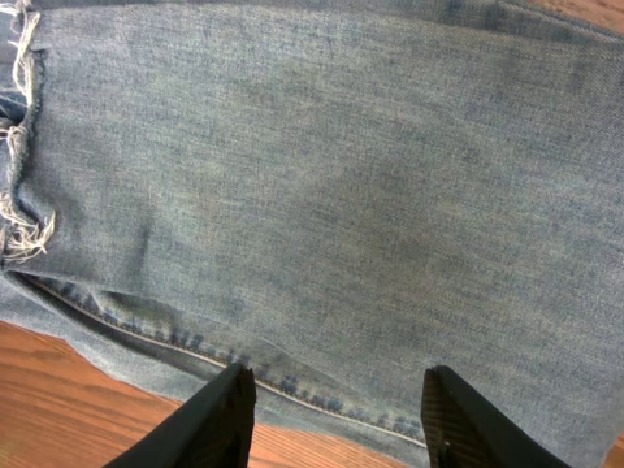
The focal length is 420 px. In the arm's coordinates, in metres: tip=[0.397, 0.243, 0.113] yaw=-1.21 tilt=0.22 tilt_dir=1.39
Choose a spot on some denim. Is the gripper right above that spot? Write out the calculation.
Denim: at (347, 194)
Where the gripper would land: (384, 230)
Offset right in the image ≈ -0.018 m
Offset up in the image ≈ 0.017 m
Image right, in the arm's axes = (cos(yaw), sin(yaw)) = (cos(-1.21), sin(-1.21)) = (0.353, -0.936)
Image up, in the arm's axes = (-sin(yaw), cos(yaw)) = (0.936, 0.353)
Move = offset right × image right + offset up × image up = -0.018 × (0.353, -0.936) + 0.017 × (0.936, 0.353) = (0.010, 0.023) m
Target = tip + move = (0.397, 0.243) + (0.010, 0.023) = (0.407, 0.266) m
Length of the move = √(0.010² + 0.023²) = 0.025 m
Lined up (within 0.02 m)? 0.025 ≥ 0.02, so no
